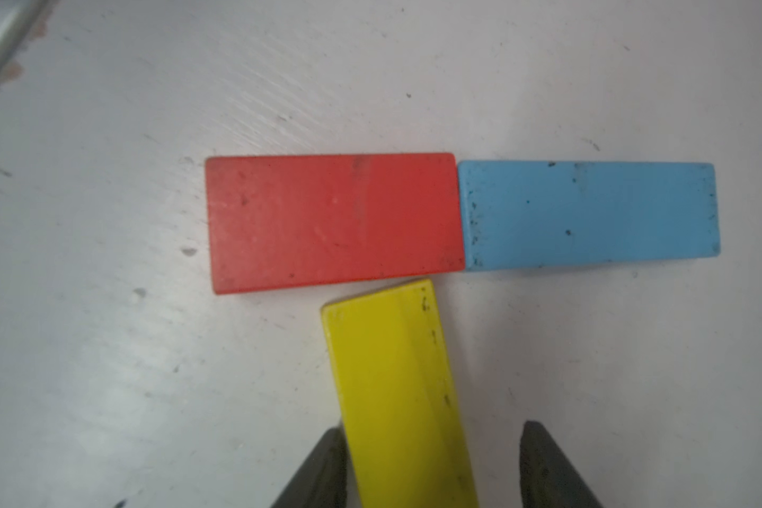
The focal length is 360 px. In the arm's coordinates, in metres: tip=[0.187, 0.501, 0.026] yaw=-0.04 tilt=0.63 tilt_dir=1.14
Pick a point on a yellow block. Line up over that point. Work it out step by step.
Yellow block: at (395, 382)
Where the gripper would land: (423, 448)
Gap right in the picture ≈ -0.010 m
Gap up in the picture ≈ 0.019 m
Picture right, in the arm's axes = (cos(yaw), sin(yaw)) = (cos(-0.04), sin(-0.04)) = (0.999, -0.040)
Picture up, in the arm's axes = (-sin(yaw), cos(yaw)) = (0.040, 0.999)
Move = gap right × picture right + gap up × picture up = -0.010 × (0.999, -0.040) + 0.019 × (0.040, 0.999) = (-0.009, 0.019) m
Target = tip + move = (0.187, 0.501) + (-0.009, 0.019) = (0.178, 0.520) m
Length of the move = √((-0.009)² + 0.019²) = 0.021 m
Lined up before the move (within 0.02 m)? 0.021 ≥ 0.02, so no
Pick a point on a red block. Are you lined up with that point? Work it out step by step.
Red block: at (333, 221)
Where the gripper would land: (423, 448)
Gap right in the picture ≈ -0.026 m
Gap up in the picture ≈ 0.054 m
Picture right, in the arm's axes = (cos(yaw), sin(yaw)) = (cos(-0.04), sin(-0.04)) = (0.999, -0.040)
Picture up, in the arm's axes = (-sin(yaw), cos(yaw)) = (0.040, 0.999)
Move = gap right × picture right + gap up × picture up = -0.026 × (0.999, -0.040) + 0.054 × (0.040, 0.999) = (-0.024, 0.055) m
Target = tip + move = (0.187, 0.501) + (-0.024, 0.055) = (0.163, 0.556) m
Length of the move = √((-0.024)² + 0.055²) = 0.060 m
Lined up (within 0.02 m)? 0.060 ≥ 0.02, so no
